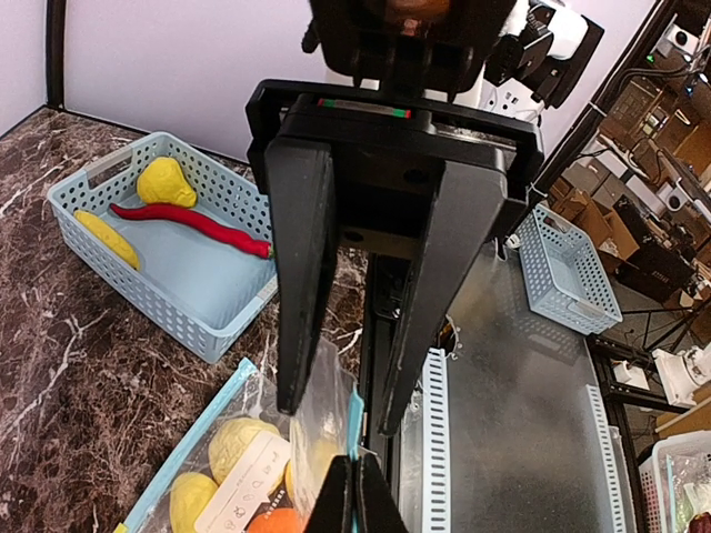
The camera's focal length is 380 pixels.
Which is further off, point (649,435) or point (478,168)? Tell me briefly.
Point (649,435), by depth.
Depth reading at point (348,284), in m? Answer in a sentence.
I'd estimate 0.546 metres.
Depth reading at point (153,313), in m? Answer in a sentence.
The depth is 0.376 metres.
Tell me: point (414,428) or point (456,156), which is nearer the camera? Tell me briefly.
Point (456,156).
